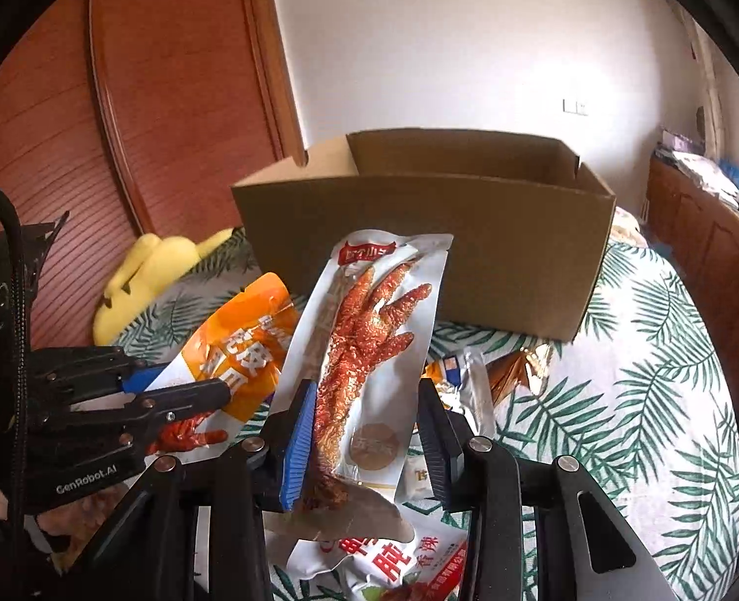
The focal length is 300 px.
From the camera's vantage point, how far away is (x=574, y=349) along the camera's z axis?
0.197 metres

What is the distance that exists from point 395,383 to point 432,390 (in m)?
0.018

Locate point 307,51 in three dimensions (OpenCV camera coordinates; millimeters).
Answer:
(-426, -1763, 1578)

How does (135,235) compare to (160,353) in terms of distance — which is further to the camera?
(135,235)

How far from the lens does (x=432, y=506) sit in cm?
13.3

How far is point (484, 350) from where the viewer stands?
0.702 feet

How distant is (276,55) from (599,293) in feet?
7.609

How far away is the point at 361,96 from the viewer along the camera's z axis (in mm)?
1722

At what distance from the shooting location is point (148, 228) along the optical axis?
0.692 m

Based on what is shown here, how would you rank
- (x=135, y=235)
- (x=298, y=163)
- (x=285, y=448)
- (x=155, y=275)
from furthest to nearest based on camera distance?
(x=135, y=235) > (x=155, y=275) > (x=298, y=163) > (x=285, y=448)

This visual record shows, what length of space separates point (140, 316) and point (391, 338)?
372 mm

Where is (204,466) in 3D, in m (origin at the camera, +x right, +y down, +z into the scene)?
(-0.047, 0.047, 0.067)

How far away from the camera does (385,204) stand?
193mm

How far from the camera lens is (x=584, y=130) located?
4.274 feet

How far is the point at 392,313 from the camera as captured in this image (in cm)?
13.6

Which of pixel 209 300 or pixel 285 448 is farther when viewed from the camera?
pixel 209 300

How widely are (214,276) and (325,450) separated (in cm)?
33.8

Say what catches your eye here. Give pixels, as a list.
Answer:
- long clear-and-white chicken-foot packet [373,347]
